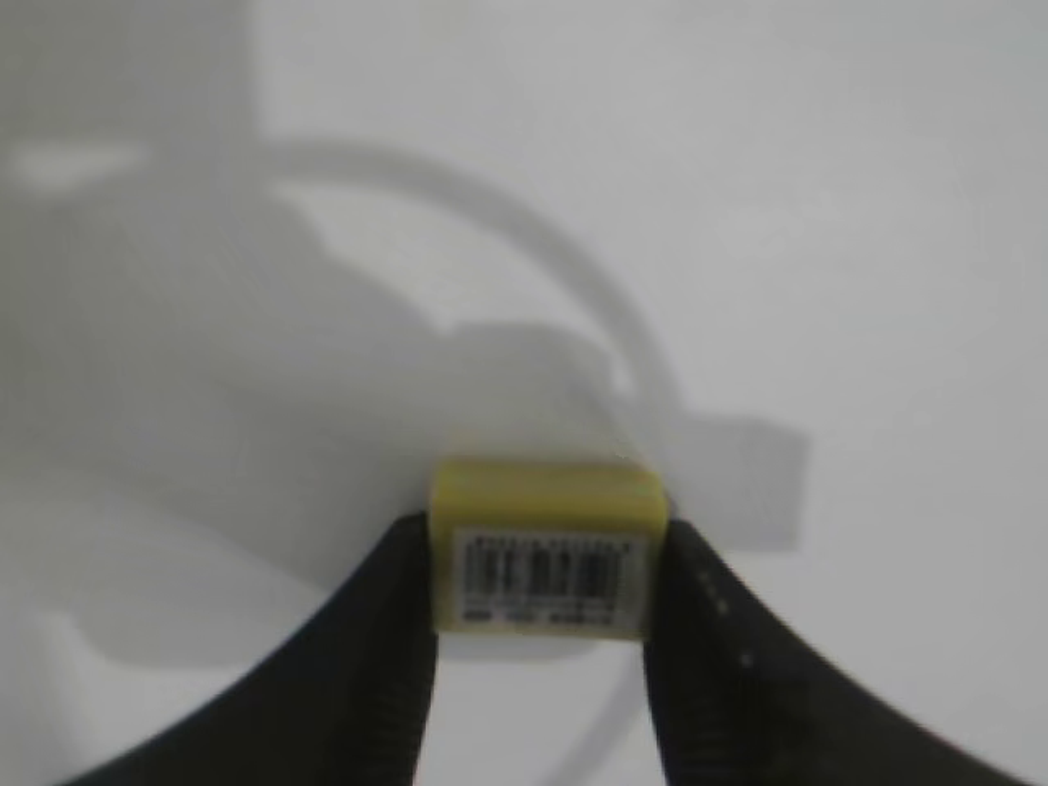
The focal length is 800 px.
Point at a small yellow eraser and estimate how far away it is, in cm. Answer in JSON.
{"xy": [547, 544], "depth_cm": 10.8}
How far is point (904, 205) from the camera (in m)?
0.104
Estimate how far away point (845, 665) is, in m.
0.130
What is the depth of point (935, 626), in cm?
12.7
